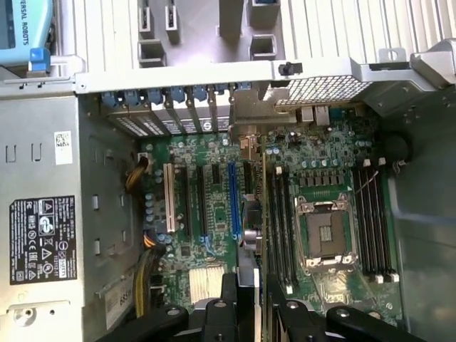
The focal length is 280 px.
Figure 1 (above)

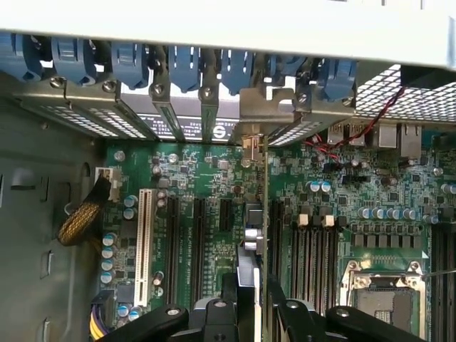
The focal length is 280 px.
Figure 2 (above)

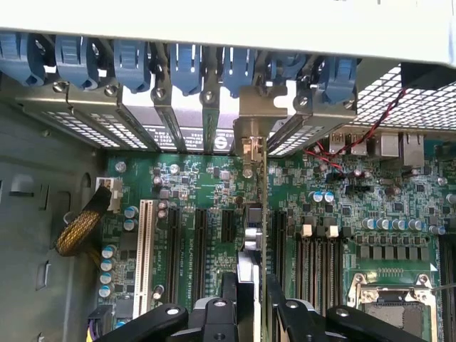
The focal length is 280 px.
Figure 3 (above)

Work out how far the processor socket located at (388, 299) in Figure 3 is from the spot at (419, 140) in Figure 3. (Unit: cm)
12.8
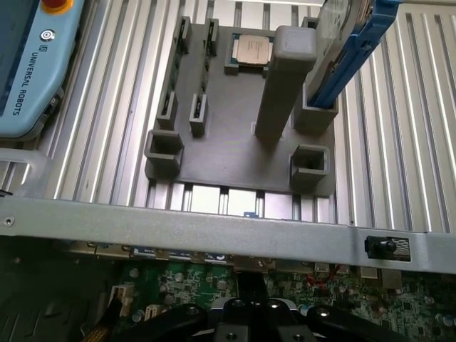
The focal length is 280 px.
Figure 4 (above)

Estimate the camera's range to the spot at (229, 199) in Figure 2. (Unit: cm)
22.4
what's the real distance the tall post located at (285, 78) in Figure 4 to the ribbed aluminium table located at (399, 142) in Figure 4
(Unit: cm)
20.3
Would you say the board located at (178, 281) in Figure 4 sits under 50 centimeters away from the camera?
yes
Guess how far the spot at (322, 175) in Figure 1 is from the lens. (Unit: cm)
37.0
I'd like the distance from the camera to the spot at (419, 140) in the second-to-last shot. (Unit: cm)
21.1
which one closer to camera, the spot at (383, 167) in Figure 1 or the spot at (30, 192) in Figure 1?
spot at (30, 192) in Figure 1
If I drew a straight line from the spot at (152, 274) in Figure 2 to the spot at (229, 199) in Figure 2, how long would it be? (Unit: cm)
8.3
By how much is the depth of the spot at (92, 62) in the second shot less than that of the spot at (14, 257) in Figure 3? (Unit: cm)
2.0
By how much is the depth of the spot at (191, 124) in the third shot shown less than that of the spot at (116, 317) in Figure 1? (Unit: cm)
12.2
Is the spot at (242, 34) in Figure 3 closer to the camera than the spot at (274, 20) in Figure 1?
yes
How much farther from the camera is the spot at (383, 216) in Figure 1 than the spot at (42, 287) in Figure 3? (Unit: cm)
21.1
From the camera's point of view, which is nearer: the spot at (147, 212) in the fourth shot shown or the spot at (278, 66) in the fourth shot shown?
spot at (147, 212) in the fourth shot shown
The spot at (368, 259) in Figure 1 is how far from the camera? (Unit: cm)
36.2
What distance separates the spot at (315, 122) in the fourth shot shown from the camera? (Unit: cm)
31.0
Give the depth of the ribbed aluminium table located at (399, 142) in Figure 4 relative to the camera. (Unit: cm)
33.3
